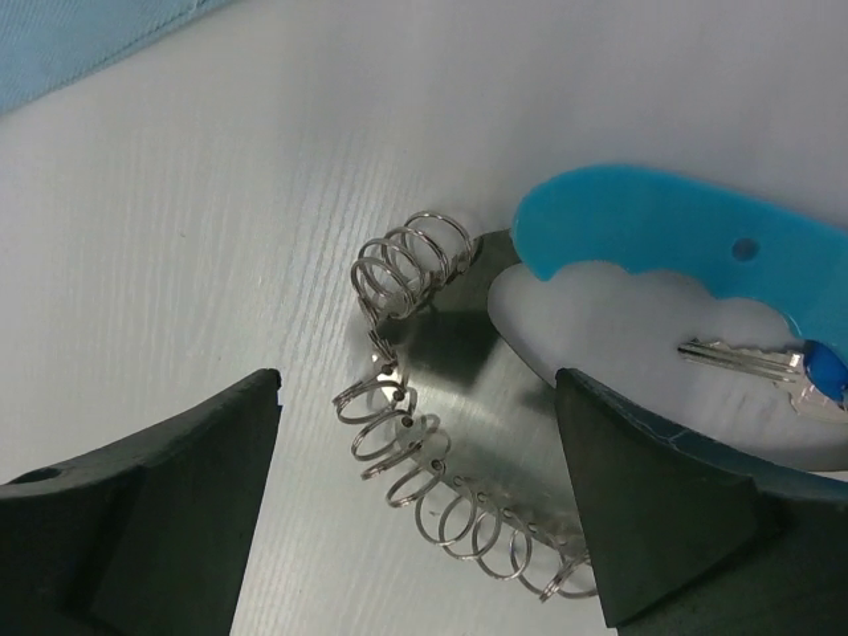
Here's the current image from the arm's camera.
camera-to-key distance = 15 centimeters
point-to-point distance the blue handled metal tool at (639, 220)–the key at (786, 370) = 6 centimeters
